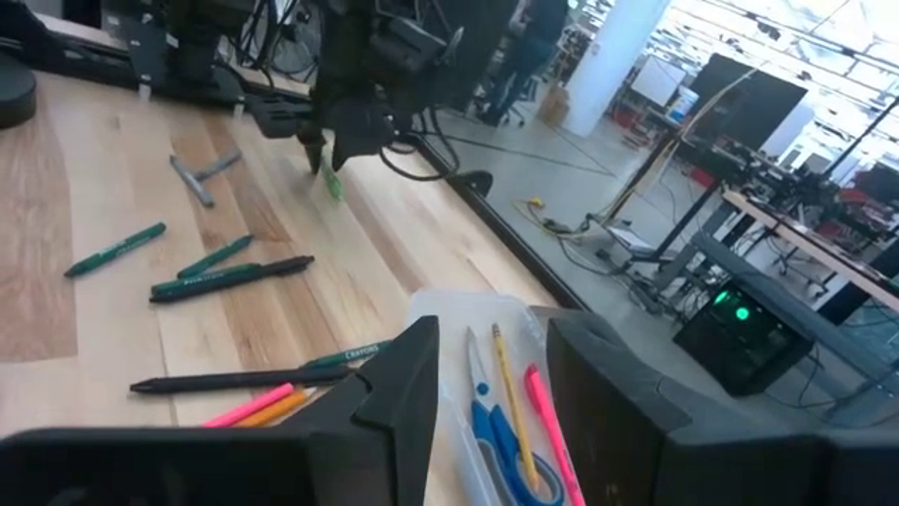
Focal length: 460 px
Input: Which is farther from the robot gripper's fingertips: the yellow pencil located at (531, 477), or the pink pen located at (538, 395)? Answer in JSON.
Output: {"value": "pink pen"}
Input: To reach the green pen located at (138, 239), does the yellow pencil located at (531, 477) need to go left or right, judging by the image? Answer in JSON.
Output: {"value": "left"}
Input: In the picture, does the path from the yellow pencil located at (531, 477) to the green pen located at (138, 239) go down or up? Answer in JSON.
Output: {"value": "up"}
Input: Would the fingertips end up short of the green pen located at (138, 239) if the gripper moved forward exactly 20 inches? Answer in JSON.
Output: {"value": false}
